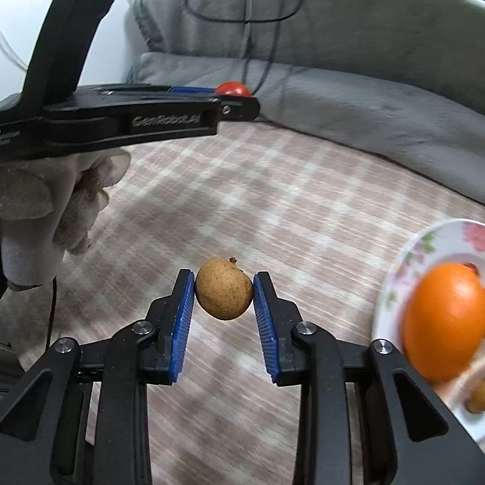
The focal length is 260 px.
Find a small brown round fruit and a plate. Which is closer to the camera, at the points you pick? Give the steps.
Small brown round fruit: pixel (224, 294), depth ≈ 10.5 cm
Plate: pixel (442, 237), depth ≈ 14.6 cm
Comparison: 10.5 < 14.6
Closer: small brown round fruit
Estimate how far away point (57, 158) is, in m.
0.104
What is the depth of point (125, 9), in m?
0.323
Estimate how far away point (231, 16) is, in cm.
26.7
